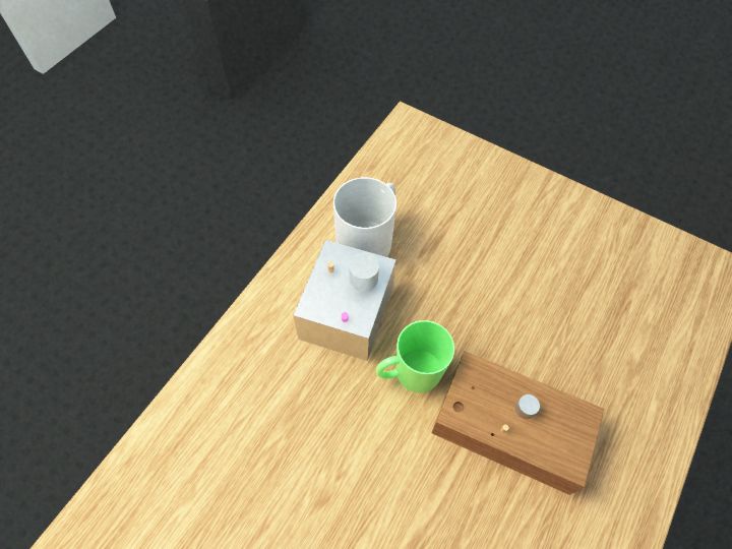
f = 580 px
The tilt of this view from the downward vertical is 29°.
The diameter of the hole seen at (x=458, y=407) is 1.4 cm.
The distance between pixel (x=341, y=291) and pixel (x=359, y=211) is 17.4 cm.
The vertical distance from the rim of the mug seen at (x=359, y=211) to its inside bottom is 10.3 cm.
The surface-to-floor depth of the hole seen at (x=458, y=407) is 0.8 cm.
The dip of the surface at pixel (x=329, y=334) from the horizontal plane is 90°.
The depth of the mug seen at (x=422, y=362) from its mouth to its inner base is 8.3 cm.
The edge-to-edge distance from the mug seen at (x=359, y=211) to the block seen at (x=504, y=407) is 19.3 cm.
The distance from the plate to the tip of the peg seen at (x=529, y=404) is 2.0 cm.
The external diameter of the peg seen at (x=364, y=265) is 3.9 cm.
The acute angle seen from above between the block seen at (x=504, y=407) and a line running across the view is 24°.
